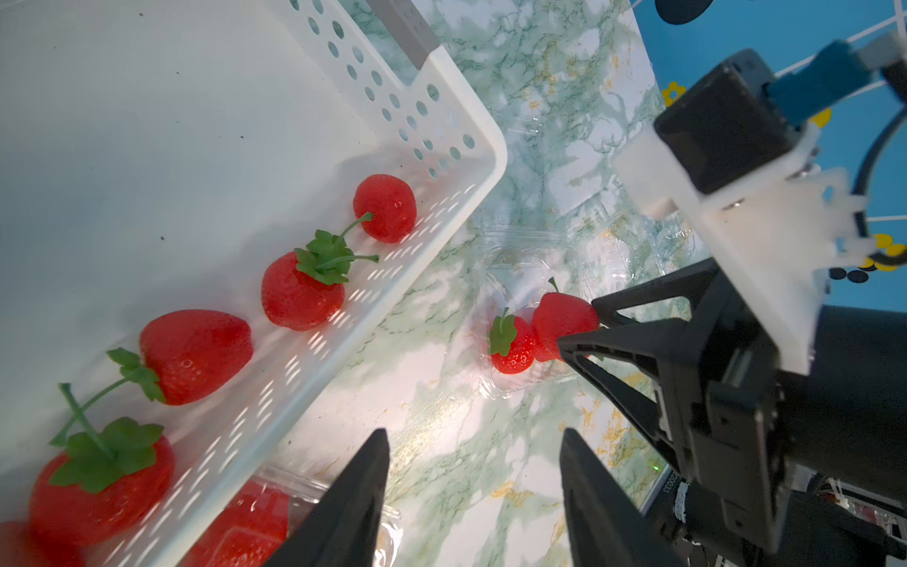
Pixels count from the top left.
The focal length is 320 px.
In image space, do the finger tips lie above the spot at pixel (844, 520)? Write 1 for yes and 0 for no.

1.

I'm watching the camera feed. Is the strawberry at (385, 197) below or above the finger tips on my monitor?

Above.

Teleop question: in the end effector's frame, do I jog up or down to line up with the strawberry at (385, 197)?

Up.

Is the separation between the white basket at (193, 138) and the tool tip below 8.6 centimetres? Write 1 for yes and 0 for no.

0

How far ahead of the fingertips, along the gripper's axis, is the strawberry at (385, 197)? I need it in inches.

4.9 inches.

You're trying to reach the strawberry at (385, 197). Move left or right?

Left.

